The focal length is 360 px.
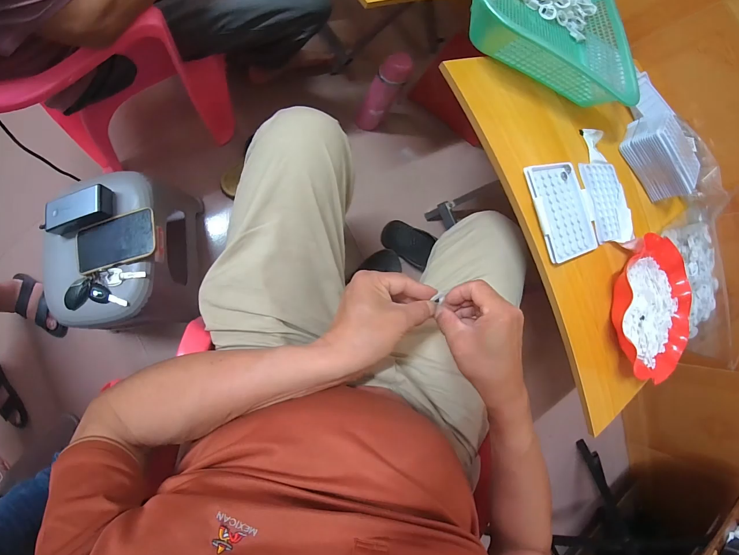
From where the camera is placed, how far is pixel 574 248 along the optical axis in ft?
1.394

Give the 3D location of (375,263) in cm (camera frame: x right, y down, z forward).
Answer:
(1.4, -3.5, 88.9)

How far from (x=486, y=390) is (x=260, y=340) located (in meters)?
0.234

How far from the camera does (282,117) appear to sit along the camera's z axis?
39.7 cm

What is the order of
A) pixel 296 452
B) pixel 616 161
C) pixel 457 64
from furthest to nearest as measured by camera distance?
pixel 616 161 > pixel 457 64 > pixel 296 452

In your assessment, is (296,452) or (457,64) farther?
(457,64)

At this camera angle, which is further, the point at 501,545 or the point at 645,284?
the point at 645,284

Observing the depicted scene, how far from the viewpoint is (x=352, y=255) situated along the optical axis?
0.891 metres

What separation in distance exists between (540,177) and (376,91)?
1.536 ft

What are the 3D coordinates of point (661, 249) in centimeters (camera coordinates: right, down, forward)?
(48.1, -5.8, 44.1)

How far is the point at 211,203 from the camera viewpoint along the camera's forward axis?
31.81 inches

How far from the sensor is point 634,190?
0.489 m

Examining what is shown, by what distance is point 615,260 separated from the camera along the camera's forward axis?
0.460 metres

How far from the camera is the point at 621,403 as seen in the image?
44.9cm

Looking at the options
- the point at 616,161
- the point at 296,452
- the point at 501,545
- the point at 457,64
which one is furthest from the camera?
the point at 616,161

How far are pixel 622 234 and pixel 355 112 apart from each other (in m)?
0.759

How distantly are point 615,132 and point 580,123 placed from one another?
99mm

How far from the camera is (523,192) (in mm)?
415

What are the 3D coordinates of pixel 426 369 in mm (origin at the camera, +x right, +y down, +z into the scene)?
(73, 117, 442)

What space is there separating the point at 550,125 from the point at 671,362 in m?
0.433

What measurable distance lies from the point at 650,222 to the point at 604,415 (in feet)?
1.201

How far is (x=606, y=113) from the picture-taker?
488 mm
